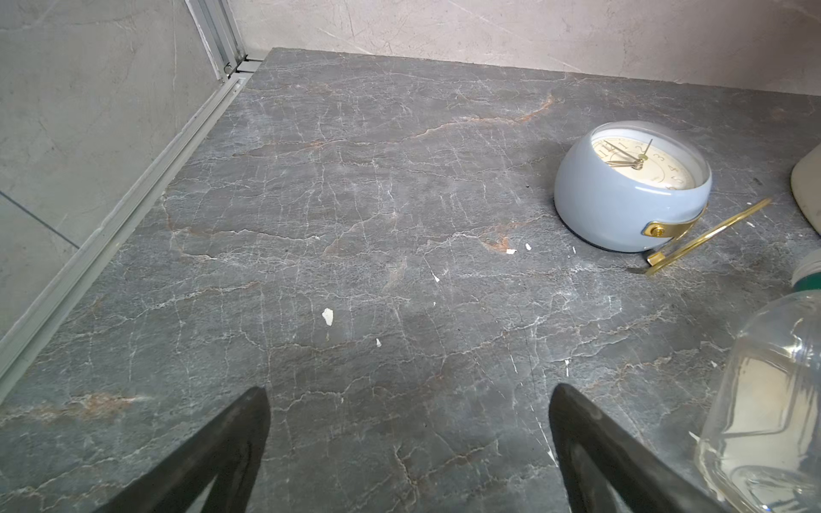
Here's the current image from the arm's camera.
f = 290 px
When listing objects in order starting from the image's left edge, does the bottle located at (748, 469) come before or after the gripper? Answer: after
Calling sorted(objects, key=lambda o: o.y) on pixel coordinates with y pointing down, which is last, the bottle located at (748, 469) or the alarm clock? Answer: the bottle
